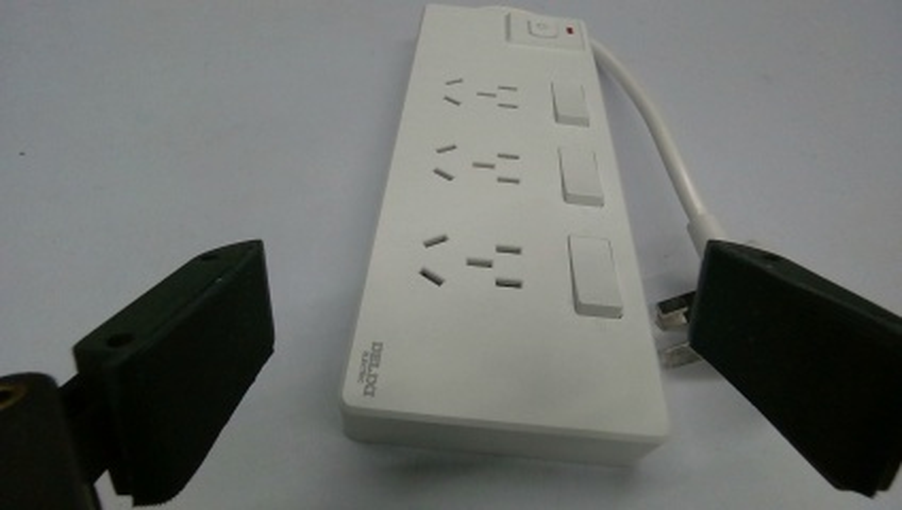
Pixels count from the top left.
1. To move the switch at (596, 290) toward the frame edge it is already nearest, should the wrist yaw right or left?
Left
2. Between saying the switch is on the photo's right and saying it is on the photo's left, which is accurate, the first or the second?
The first
